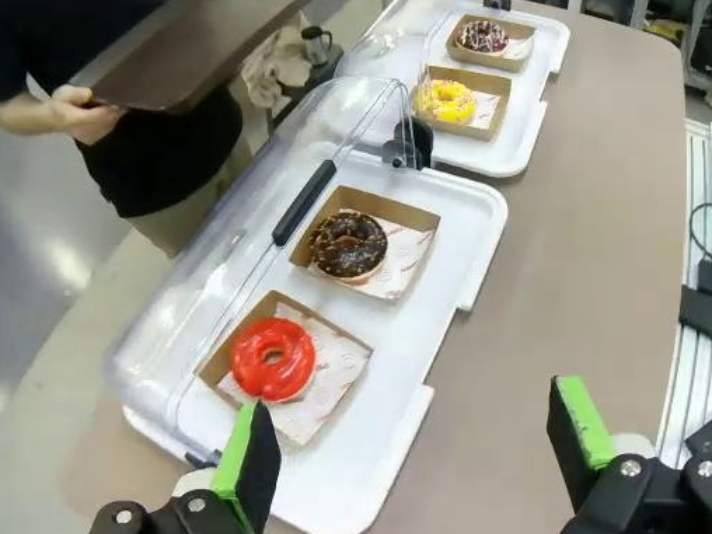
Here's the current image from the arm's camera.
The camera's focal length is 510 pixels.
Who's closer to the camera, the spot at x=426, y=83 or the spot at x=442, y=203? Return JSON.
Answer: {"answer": "spot at x=442, y=203"}
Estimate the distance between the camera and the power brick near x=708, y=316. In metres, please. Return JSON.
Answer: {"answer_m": 0.650}
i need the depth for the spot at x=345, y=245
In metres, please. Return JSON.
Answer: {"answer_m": 0.597}
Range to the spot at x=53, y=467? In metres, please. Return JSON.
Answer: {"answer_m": 1.332}
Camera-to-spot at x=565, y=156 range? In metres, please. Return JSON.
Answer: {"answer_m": 0.682}
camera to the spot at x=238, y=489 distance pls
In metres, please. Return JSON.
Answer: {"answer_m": 0.101}
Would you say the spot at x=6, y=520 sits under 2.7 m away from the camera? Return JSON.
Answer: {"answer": true}
